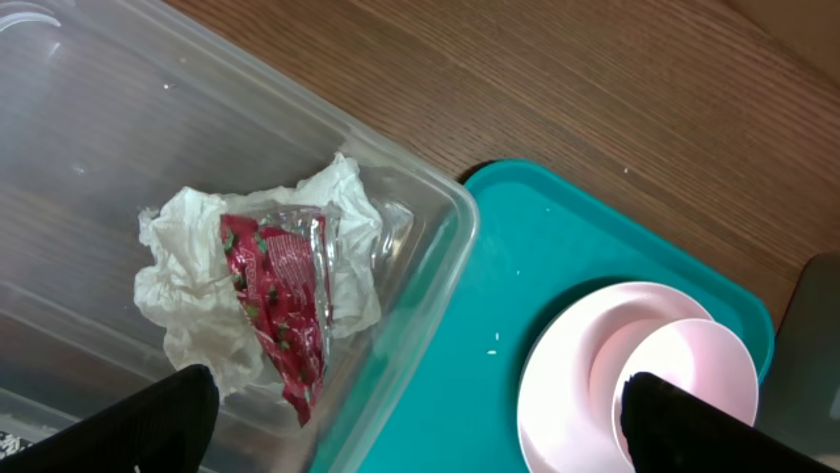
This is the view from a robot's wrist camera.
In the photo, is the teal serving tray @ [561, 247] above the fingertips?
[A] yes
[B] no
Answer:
[A]
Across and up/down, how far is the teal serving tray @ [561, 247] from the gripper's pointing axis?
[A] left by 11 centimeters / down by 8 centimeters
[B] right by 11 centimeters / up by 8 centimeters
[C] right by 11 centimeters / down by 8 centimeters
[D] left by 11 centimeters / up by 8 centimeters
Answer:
[C]
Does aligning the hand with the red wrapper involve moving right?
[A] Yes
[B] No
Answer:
[B]
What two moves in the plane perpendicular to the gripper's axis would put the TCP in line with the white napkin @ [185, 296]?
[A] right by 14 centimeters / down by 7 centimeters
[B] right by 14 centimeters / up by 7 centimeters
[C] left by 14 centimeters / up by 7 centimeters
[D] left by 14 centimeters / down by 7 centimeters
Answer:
[D]
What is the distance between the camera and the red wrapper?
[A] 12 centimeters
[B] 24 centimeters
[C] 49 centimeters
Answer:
[B]
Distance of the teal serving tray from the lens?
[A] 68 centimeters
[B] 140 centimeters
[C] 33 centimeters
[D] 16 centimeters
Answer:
[C]
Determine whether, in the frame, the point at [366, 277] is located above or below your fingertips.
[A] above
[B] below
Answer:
[A]
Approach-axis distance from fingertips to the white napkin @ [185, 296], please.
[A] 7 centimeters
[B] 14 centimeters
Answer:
[B]
